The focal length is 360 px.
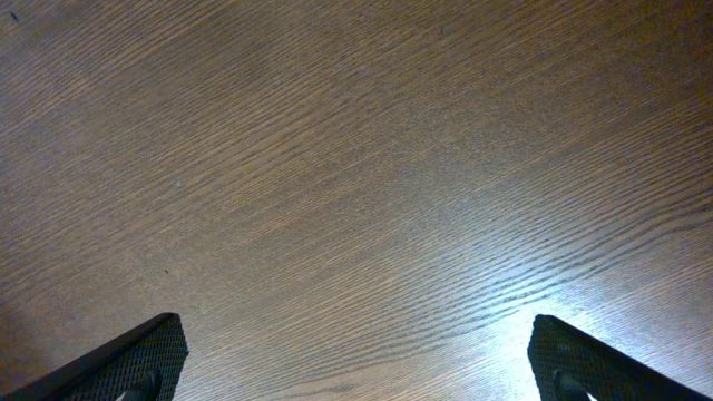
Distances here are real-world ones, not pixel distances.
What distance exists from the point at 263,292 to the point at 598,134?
9.76 inches

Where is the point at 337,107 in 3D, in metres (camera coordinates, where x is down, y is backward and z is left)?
(-0.058, -0.231, 0.010)

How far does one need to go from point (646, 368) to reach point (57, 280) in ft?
1.078

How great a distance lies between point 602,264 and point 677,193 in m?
0.066

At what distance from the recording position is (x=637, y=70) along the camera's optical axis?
22.3 cm

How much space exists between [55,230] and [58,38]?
0.127 m

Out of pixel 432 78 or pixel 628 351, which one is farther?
pixel 628 351

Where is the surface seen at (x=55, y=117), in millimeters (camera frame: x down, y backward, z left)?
(-53, -235, 195)

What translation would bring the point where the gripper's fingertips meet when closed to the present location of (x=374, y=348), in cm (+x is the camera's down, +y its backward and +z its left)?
(7.3, -16.7, -1.6)

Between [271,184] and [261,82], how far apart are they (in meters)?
0.065

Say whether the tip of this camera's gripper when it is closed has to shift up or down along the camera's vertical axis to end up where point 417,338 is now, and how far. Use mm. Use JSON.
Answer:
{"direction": "down", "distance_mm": 65}

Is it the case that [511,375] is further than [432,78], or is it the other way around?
[511,375]

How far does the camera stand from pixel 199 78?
0.749 feet

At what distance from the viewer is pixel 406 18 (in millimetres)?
220

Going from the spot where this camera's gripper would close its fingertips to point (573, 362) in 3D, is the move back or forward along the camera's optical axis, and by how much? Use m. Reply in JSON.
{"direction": "back", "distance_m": 0.019}

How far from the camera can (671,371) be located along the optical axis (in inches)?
10.18

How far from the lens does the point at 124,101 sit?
0.761ft

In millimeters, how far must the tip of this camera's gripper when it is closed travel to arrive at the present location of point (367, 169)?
153

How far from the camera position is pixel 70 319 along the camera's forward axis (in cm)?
26.2

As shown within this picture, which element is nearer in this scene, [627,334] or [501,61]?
[501,61]

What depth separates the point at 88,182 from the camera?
0.242 metres

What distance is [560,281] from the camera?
24.9cm

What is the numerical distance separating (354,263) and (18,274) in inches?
9.48

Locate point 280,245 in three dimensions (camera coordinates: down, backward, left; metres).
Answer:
(0.032, -0.249, 0.050)

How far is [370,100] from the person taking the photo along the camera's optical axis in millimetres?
229
